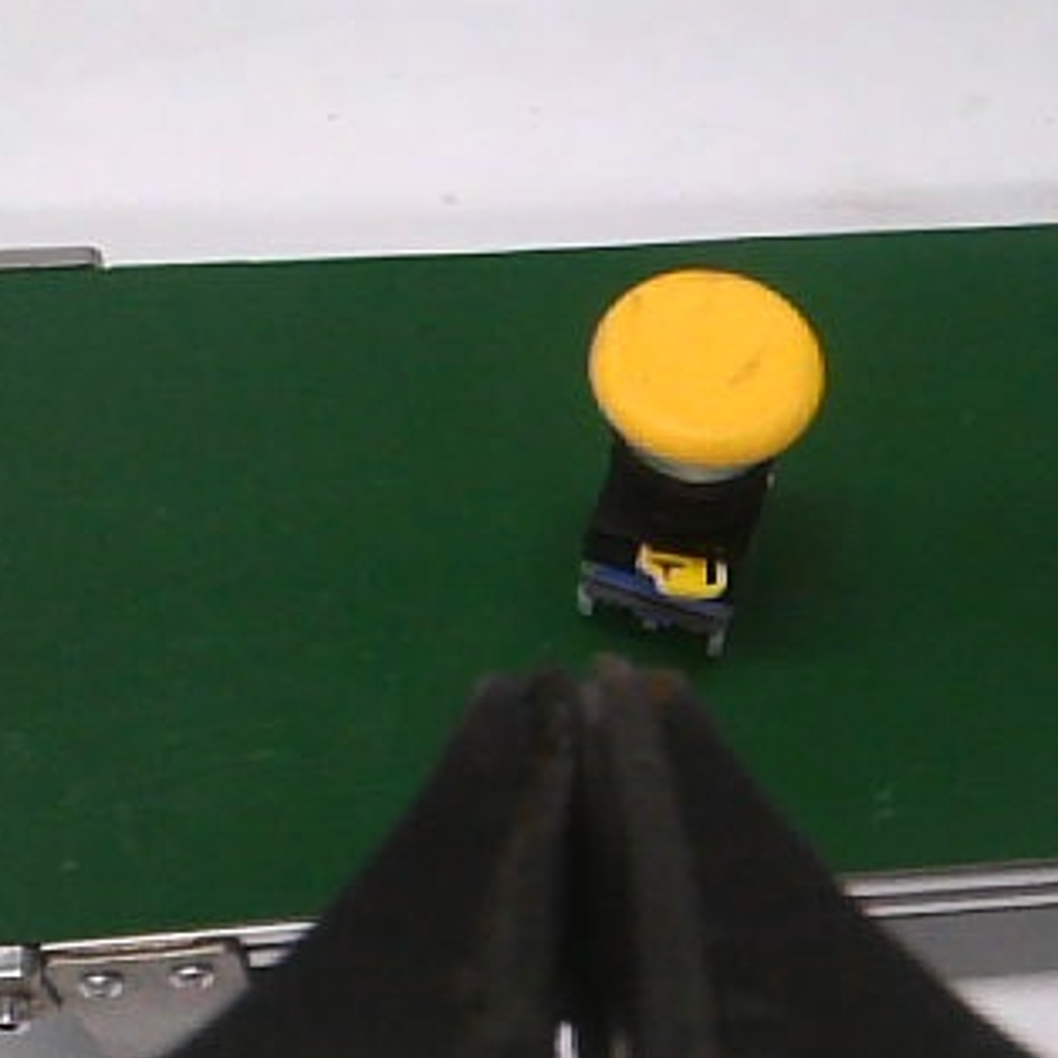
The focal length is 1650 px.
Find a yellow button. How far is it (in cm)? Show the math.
Position in the image: (701, 363)
Edge pixels: (589, 370), (823, 370)
Size in pixels = 823 - 589 = 234 px
Real size ≈ 3.8 cm
Distance from the camera = focal length × real size / size in pixels = 1650 × 3.8 / 234 = 26.8 cm
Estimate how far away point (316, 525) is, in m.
0.332
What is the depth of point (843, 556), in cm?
33.2
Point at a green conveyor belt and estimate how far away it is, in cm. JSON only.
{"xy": [103, 589], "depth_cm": 32.2}
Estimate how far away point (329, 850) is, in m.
0.294
